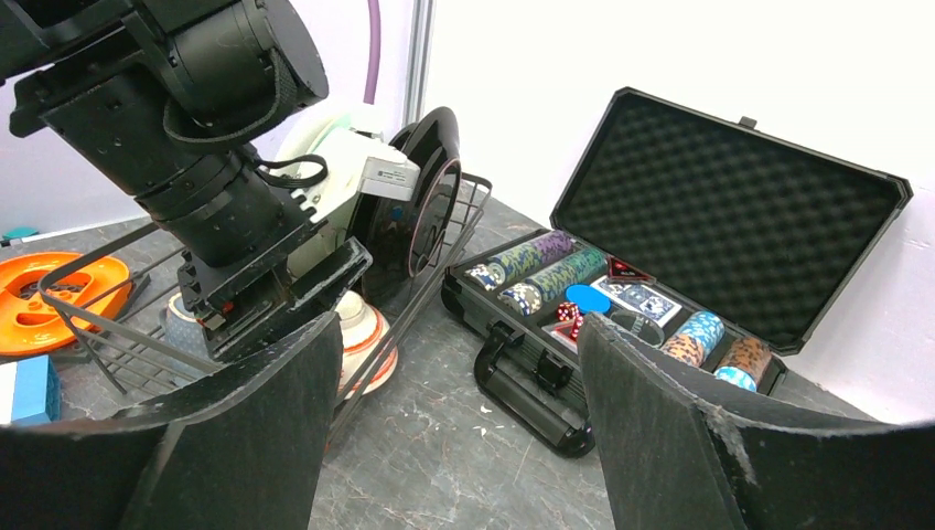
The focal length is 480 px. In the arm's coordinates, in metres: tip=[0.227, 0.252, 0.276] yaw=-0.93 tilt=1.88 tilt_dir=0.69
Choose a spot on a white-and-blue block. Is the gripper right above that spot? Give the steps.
White-and-blue block: at (30, 387)
Spot straight below the gripper: below the picture
Error right in the picture ≈ -0.299 m
Error up in the picture ≈ 0.141 m
Picture right, in the arm's axes = (cos(yaw), sin(yaw)) = (cos(-0.93), sin(-0.93)) = (0.598, -0.802)
Picture up, in the arm's axes = (-sin(yaw), cos(yaw)) = (0.802, 0.598)
Move = error right · picture right + error up · picture up = -0.299 · (0.598, -0.802) + 0.141 · (0.802, 0.598) = (-0.066, 0.324) m
Goal = tip + move = (0.227, 0.252) + (-0.066, 0.324) = (0.161, 0.576) m
Distance to move = √((-0.066)² + 0.324²) = 0.331 m
Lined up (within 0.02 m)? 0.331 ≥ 0.02, so no
